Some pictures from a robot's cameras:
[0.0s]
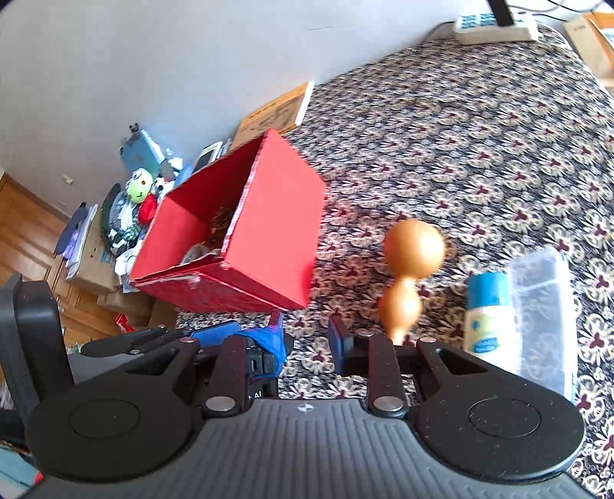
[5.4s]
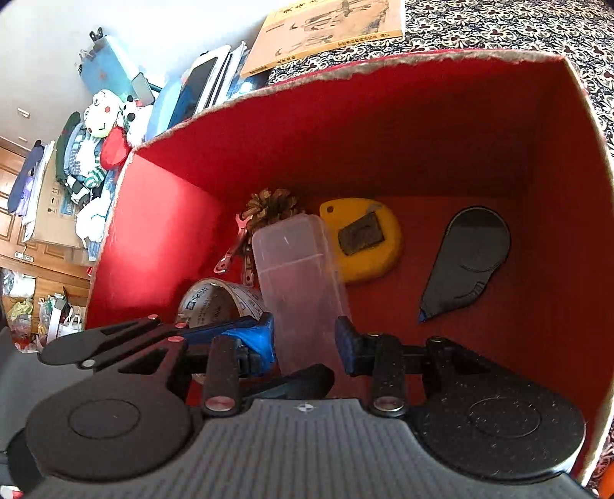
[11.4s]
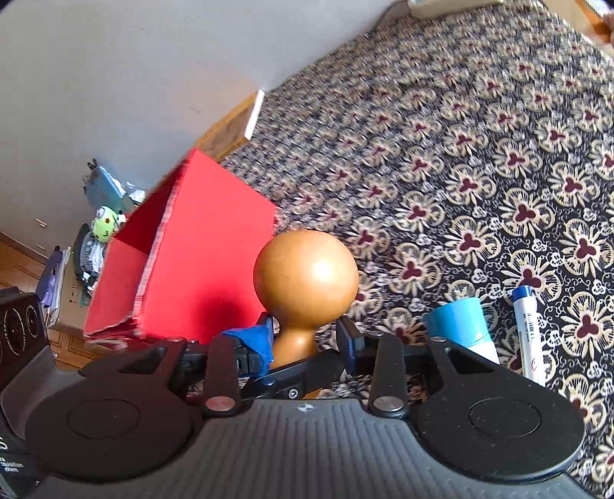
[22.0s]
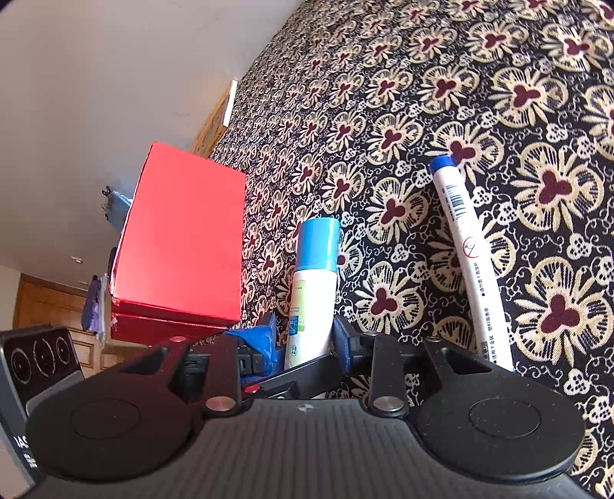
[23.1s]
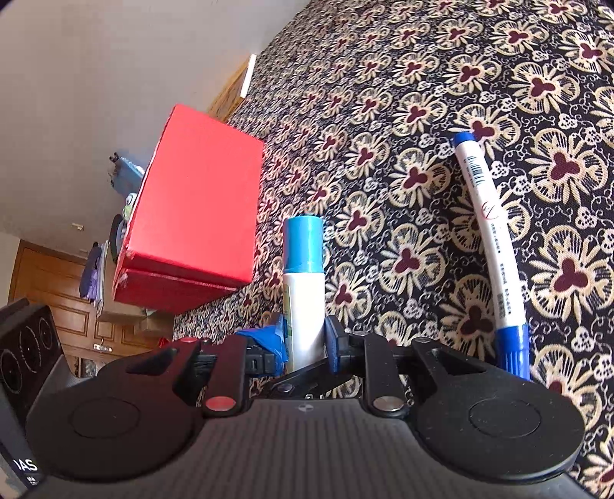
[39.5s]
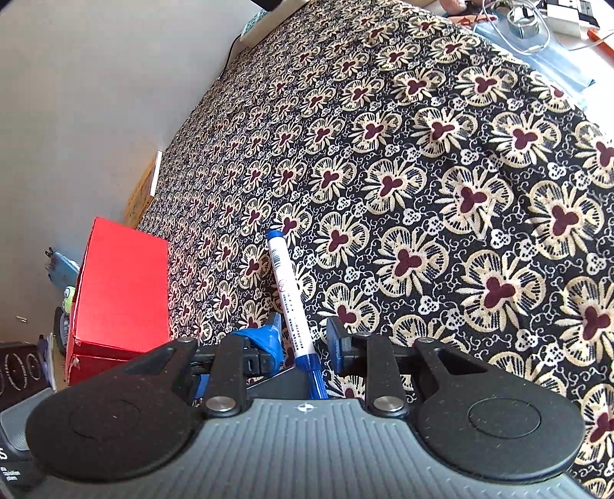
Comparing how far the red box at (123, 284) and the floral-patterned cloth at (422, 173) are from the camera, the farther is the red box.
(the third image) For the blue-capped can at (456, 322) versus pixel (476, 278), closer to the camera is the blue-capped can at (456, 322).
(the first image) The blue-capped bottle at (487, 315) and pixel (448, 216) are 119 mm apart.
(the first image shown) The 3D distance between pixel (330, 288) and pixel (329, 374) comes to 98 mm.
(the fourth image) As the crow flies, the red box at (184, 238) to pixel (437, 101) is 262 mm.
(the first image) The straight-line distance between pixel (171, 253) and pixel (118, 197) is 708 mm.
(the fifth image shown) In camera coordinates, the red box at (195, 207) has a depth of 274 mm.
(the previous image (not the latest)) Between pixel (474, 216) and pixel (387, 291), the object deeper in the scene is pixel (387, 291).
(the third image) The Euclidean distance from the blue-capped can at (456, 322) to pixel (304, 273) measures 89 mm.
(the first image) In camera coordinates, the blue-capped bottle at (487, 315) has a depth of 187 mm.
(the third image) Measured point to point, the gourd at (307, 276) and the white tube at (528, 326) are 122 mm apart.
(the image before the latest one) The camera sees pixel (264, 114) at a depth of 408 mm.
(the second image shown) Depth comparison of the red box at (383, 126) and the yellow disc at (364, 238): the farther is the yellow disc.
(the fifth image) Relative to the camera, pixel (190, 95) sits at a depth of 671 mm.
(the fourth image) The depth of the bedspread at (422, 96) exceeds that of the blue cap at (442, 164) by 42 mm.
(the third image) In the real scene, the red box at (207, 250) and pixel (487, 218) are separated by 221 mm, point to point.
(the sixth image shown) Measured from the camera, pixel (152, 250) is 387 mm away.
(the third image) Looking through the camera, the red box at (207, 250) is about 233 mm away.
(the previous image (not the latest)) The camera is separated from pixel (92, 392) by 47 mm.
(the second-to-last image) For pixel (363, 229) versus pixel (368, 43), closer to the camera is pixel (363, 229).
